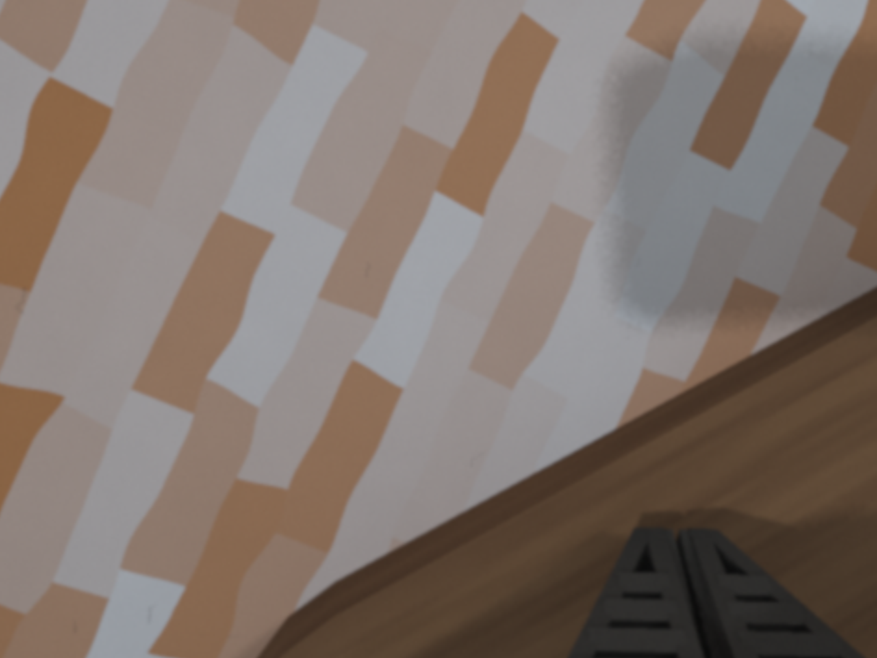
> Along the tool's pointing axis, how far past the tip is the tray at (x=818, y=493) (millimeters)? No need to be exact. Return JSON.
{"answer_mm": 14}
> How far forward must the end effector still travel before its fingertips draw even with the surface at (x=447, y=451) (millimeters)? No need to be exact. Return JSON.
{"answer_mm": 8}
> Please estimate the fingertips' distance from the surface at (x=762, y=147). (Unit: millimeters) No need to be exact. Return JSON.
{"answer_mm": 76}
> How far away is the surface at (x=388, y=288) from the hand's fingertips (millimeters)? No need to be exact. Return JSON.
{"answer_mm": 69}
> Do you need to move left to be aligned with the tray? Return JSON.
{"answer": false}
